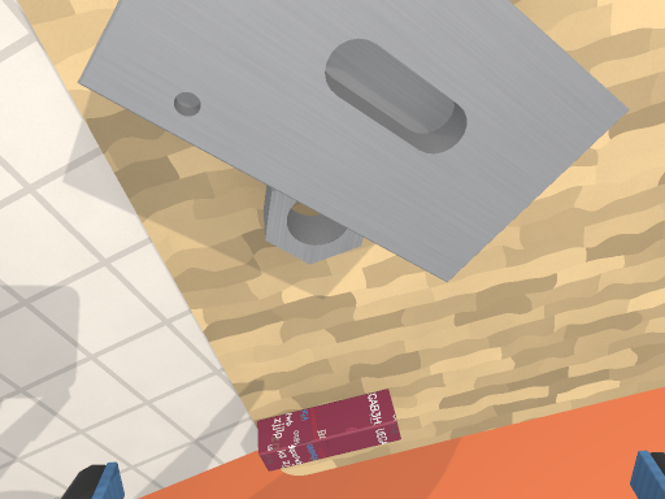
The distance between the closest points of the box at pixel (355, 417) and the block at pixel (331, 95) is 11.6 centimeters.
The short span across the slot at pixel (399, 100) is 1.3 centimeters.
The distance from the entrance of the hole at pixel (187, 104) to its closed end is 0.4 centimeters.
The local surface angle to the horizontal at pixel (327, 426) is 90°.
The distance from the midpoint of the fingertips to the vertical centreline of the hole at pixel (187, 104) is 4.0 centimeters.
